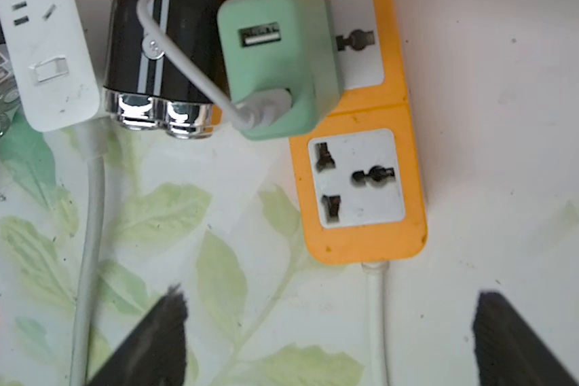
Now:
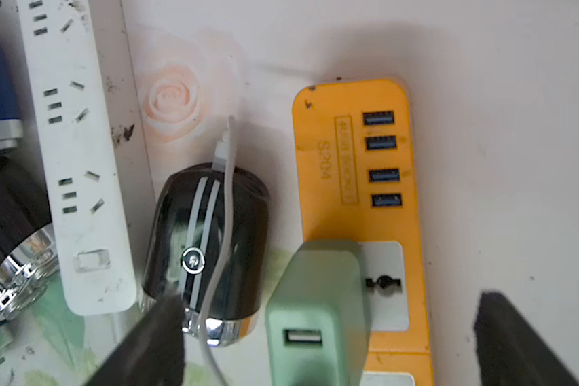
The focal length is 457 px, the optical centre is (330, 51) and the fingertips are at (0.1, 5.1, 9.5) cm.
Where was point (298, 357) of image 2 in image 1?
[257, 56]
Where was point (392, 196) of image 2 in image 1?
out of view
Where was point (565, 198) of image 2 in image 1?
out of view
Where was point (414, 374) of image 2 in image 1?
[392, 128]
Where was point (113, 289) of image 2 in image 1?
[74, 97]
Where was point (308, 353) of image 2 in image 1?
[267, 50]
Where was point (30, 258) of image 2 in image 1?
out of view
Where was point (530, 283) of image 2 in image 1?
[512, 46]
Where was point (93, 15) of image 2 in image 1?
out of view
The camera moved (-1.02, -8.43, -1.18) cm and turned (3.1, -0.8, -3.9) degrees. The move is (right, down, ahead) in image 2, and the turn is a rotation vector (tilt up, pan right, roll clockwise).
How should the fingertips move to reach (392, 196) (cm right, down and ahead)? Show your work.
Same point in image 1: out of view, so can't triangulate
Depth ~ 19.1 cm
Right of the camera ~ 2.6 cm
Down from the camera ~ 5.6 cm
Offset = (right, down, depth) - fingertips = (2.6, 5.6, 19.1) - (0.1, 5.1, 9.5) = (2.5, 0.5, 9.6) cm
Between the fingers? no
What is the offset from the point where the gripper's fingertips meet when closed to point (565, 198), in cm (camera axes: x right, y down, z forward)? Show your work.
Same point in image 1: out of view, so can't triangulate
Depth ~ 20.4 cm
Right of the camera ~ 10.5 cm
Down from the camera ~ 6.1 cm
Offset = (right, down, depth) - fingertips = (10.5, 6.1, 20.4) - (0.1, 5.1, 9.5) = (10.4, 1.0, 10.9) cm
Between the fingers? no
